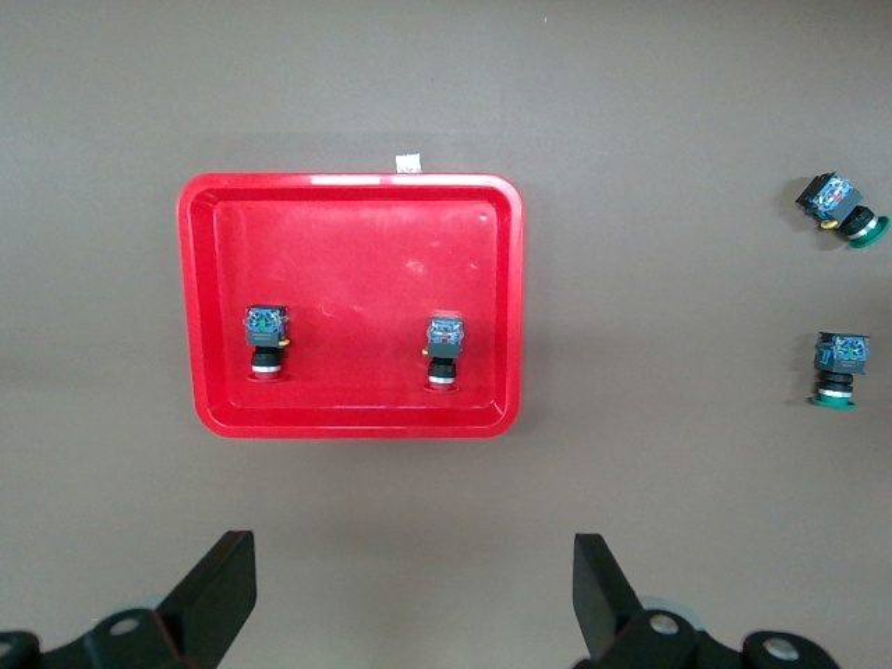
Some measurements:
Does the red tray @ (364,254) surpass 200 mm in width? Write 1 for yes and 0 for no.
1

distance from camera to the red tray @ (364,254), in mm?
546 mm

